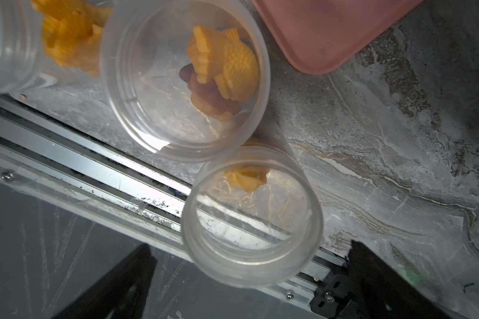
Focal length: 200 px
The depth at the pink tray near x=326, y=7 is 18 cm.
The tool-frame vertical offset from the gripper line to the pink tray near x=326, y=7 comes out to 11 cm up.
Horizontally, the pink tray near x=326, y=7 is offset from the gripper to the right.
